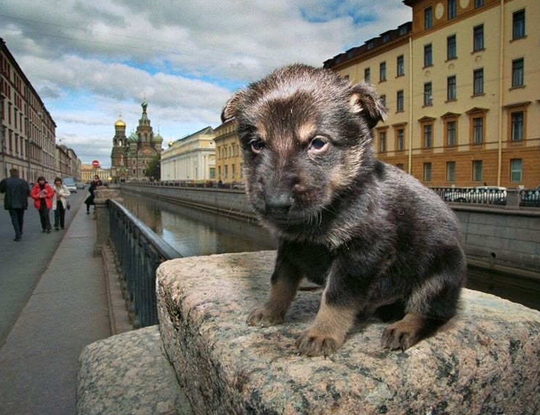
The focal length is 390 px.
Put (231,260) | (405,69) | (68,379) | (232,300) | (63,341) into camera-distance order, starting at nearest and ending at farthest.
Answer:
1. (232,300)
2. (231,260)
3. (68,379)
4. (63,341)
5. (405,69)

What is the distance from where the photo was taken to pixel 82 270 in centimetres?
802

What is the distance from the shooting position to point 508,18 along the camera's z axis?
27.9 meters

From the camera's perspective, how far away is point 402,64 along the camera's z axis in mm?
37348

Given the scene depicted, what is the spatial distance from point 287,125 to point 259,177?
25cm

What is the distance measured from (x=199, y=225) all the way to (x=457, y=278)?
33.2 metres

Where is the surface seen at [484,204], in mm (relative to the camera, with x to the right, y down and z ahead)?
(9459, -112, 17362)

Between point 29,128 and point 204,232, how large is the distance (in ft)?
156

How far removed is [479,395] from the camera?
4.90 feet

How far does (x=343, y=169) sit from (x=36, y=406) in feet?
11.2

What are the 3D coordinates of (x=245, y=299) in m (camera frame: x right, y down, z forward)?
(-0.13, 0.50, 2.16)

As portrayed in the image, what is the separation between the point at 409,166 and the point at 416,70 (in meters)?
8.66

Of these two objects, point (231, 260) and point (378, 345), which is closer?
point (378, 345)

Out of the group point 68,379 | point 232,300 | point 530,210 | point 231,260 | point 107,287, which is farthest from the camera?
point 530,210

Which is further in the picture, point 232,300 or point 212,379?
point 232,300

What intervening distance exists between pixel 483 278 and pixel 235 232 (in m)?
18.1

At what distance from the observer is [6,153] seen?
4596 cm

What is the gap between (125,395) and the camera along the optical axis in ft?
7.34

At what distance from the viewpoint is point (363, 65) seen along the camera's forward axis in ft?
138

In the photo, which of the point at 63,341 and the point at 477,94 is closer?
the point at 63,341

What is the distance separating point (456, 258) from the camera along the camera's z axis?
1800mm

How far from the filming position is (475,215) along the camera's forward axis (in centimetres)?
1691

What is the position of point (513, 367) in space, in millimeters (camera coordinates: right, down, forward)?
(998, 655, 1613)
